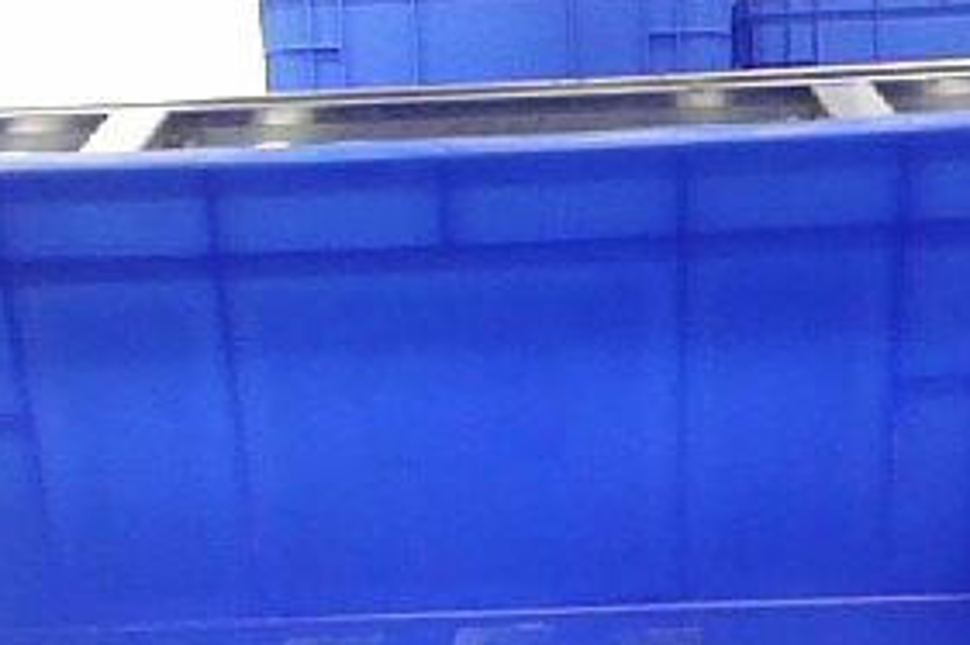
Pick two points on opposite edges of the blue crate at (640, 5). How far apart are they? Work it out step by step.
Actual size: about 42.7 cm
Edges: (262, 24), (731, 3)
Apparent size = sqrt((731 - 262)^2 + (24 - 3)^2) = 469 px
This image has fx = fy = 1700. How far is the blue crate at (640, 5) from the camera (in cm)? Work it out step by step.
Distance = focal length * actual size / apparent size = 1700 * 42.7 / 469 = 154.8 cm
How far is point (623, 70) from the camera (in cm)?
155.8
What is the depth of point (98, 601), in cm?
55.8
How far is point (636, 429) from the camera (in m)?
0.531
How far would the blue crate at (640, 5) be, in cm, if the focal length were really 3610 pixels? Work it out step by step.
Distance = focal length * actual size / apparent size = 3610 * 42.7 / 469 = 328.7 cm
